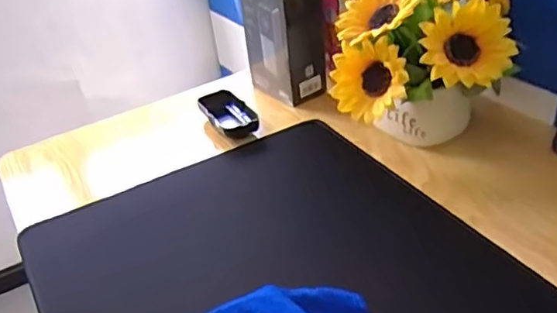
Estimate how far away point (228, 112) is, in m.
0.758
